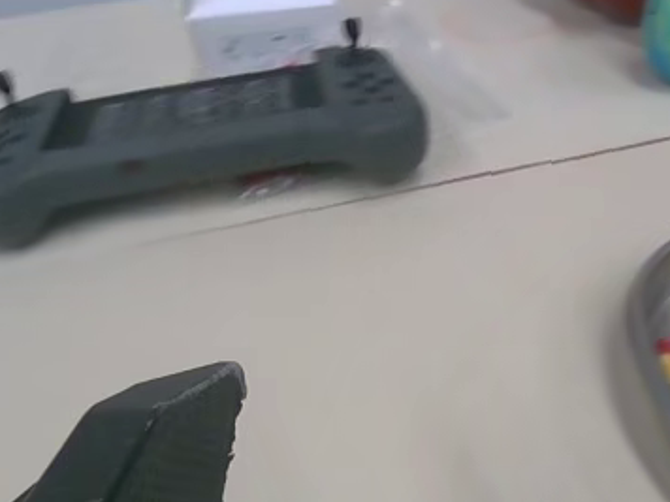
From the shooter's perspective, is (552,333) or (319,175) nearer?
(552,333)

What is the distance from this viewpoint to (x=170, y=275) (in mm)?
317

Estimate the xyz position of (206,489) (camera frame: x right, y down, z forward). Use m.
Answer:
(-0.015, 0.028, 0.087)

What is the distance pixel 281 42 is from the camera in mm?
426

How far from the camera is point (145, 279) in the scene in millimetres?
318

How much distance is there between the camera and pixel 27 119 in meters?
0.385

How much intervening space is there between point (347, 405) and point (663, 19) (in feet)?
0.952

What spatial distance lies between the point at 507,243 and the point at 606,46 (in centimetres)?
23.4

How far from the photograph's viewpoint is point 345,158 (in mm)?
339

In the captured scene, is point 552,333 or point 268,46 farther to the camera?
point 268,46

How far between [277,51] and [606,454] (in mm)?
302

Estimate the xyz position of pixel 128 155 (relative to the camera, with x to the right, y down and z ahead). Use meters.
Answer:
(-0.089, -0.041, 0.344)

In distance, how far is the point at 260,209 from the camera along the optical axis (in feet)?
1.160

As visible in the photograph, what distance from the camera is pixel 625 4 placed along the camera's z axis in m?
0.466

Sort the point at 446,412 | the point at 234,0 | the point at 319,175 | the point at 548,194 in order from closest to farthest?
the point at 446,412 → the point at 548,194 → the point at 319,175 → the point at 234,0

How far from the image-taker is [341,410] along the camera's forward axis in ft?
0.761

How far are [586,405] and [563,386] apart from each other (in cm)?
1.0

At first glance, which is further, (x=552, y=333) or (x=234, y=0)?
(x=234, y=0)

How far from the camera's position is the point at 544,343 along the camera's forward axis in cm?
24.3

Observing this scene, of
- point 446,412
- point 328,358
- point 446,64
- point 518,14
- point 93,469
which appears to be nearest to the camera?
point 93,469

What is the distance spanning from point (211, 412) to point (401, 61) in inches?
13.41

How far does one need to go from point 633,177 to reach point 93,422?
0.990ft

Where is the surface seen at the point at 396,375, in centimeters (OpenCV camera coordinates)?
(2.0, 4.1, 24.2)
